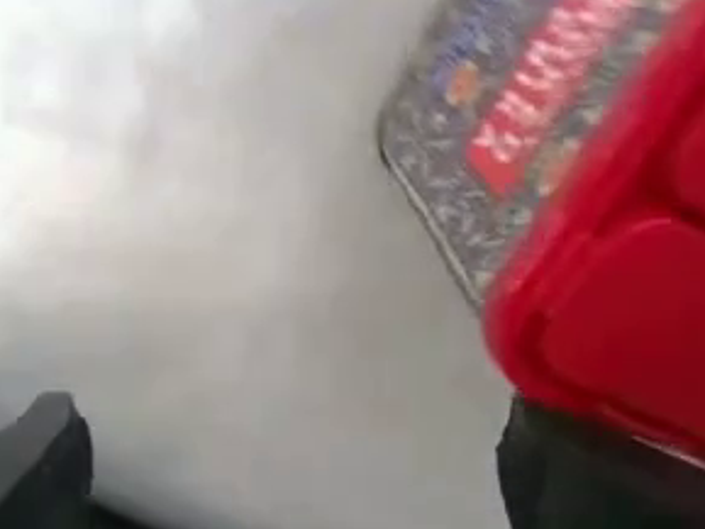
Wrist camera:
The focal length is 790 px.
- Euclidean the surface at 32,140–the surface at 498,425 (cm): 14.8
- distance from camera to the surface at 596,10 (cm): 10.6
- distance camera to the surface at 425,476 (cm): 23.5
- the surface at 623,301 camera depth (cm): 9.1
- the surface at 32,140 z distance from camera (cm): 15.9
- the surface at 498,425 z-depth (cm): 23.1
